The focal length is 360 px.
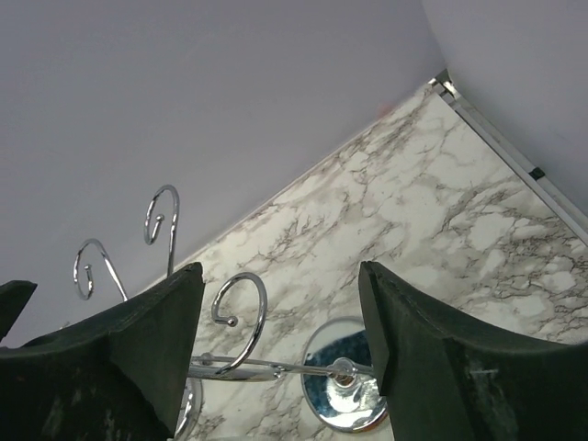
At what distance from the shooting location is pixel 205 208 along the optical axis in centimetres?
69.4

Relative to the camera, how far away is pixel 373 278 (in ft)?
0.42

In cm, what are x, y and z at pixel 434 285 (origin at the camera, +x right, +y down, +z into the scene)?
(18.1, 8.2, 47.3)

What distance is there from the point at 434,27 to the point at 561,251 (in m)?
0.36

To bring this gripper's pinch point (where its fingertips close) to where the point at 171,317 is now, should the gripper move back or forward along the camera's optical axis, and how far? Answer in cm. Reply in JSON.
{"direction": "back", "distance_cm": 4.0}

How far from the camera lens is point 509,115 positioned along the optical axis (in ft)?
1.58

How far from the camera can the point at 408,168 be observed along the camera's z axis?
1.850 feet

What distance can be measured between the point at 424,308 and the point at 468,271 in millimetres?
410

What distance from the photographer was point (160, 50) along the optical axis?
1.507ft

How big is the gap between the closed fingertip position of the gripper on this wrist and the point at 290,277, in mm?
467

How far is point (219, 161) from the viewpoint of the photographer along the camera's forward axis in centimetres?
62.0

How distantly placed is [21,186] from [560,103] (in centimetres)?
71.4

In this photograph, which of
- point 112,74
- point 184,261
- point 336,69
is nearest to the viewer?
point 112,74

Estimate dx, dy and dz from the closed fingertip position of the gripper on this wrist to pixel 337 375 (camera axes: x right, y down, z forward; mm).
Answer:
(60, 183, 329)

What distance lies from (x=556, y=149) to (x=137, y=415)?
0.50 metres

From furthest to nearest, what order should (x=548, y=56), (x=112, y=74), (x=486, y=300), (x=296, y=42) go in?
(x=296, y=42) > (x=112, y=74) > (x=486, y=300) > (x=548, y=56)

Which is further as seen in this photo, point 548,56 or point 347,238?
point 347,238

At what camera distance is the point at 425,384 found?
7.5 cm

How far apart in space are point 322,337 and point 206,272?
31.5 centimetres

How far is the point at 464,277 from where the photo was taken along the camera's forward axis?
45.7cm

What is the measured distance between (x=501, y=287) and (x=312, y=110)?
38.1 cm

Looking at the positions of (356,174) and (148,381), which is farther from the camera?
(356,174)

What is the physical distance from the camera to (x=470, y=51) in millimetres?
472

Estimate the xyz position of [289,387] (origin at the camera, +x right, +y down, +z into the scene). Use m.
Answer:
(-0.010, 0.244, 0.532)

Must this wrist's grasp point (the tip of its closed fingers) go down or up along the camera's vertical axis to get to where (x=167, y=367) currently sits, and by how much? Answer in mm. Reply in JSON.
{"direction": "down", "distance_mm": 23}

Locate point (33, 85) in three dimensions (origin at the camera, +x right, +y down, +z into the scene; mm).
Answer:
(-332, -173, 448)
